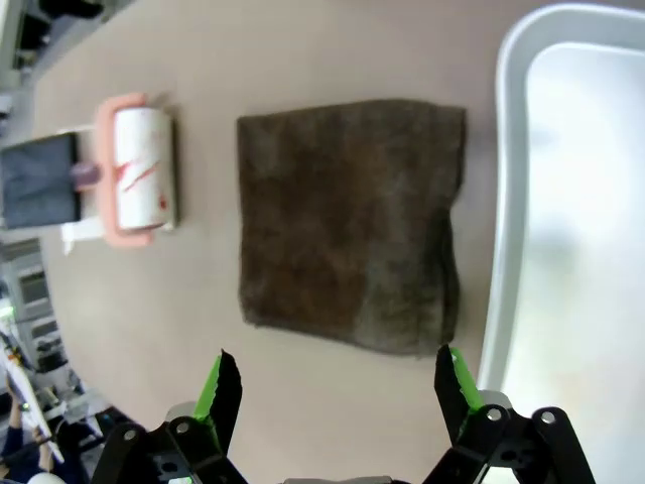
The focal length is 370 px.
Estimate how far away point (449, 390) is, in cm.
12.1
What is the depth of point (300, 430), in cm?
31.8
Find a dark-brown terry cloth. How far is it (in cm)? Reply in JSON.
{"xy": [350, 186], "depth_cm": 23.1}
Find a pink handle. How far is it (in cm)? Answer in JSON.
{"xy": [117, 237], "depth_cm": 30.1}
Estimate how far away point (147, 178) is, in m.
0.289
